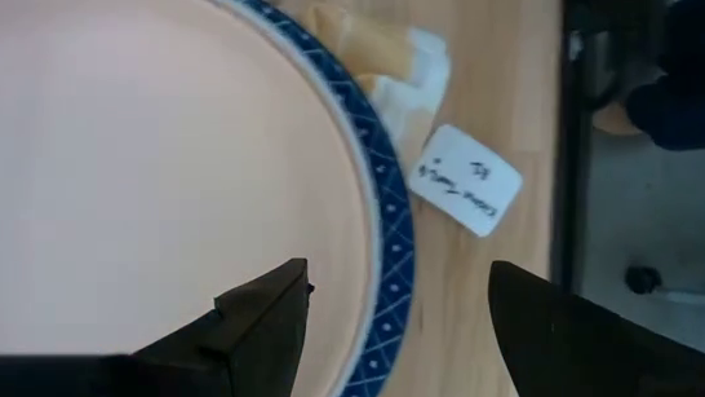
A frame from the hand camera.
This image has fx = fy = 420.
depth of the white paper tag at (464, 177)
[inches] A rough figure will do. Answer in a sentence.
=> From where the picture was taken, the white paper tag at (464, 177) is about 8 inches away.
depth of pixel (4, 1)
[inches] A rough figure will do. Answer in a sentence.
=> From where the picture was taken, pixel (4, 1) is about 6 inches away.
depth of pixel (137, 215)
[inches] A rough figure will do. Answer in a sentence.
=> From where the picture was taken, pixel (137, 215) is about 6 inches away.
depth of pixel (611, 281)
[inches] A rough figure will do. Answer in a sentence.
=> From where the picture was taken, pixel (611, 281) is about 40 inches away.
depth of pixel (149, 70)
[inches] A rough figure will do. Answer in a sentence.
=> From where the picture was taken, pixel (149, 70) is about 6 inches away.
depth of pixel (564, 212)
[inches] A rough figure will do. Answer in a sentence.
=> From where the picture was taken, pixel (564, 212) is about 8 inches away.
In this photo, does pixel (540, 175) lie less than 10 inches from the point the shot was taken from? Write 1 for yes and 0 for no.
=> 1
